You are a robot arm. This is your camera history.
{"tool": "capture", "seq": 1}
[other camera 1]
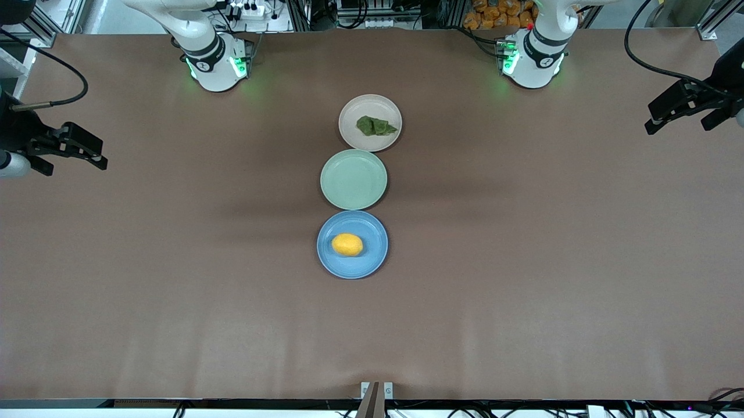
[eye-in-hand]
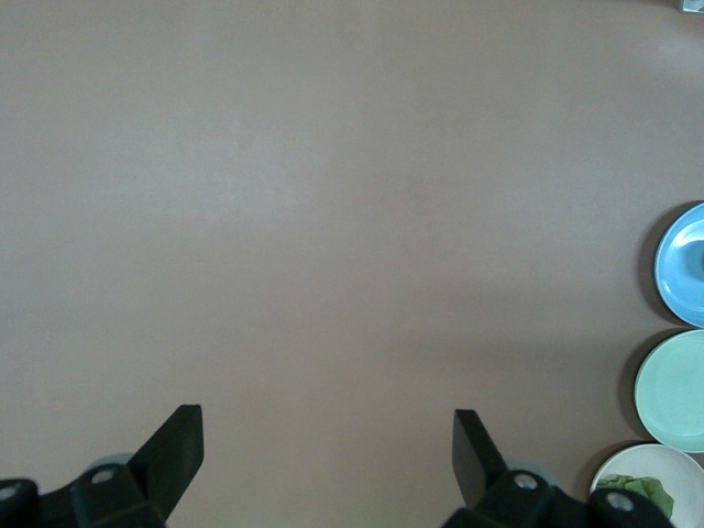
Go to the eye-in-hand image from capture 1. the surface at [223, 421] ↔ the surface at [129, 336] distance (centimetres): 20
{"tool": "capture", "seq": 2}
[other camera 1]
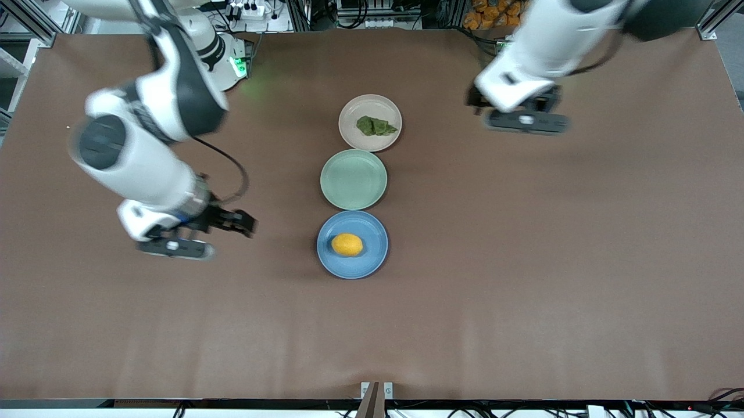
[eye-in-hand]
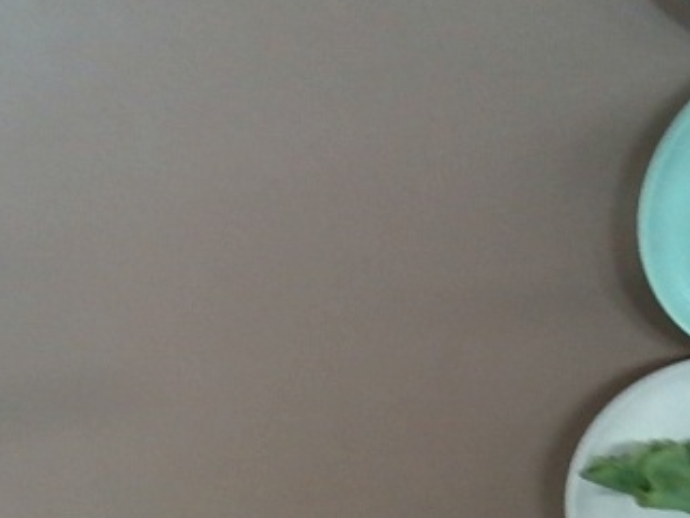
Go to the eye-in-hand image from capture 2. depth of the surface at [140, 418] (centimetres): 57
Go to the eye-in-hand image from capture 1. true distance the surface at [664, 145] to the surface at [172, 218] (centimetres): 76
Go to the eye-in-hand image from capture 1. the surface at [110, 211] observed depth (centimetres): 65
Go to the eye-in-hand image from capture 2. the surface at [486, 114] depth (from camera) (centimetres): 52
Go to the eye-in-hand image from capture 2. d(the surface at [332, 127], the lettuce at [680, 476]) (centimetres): 32
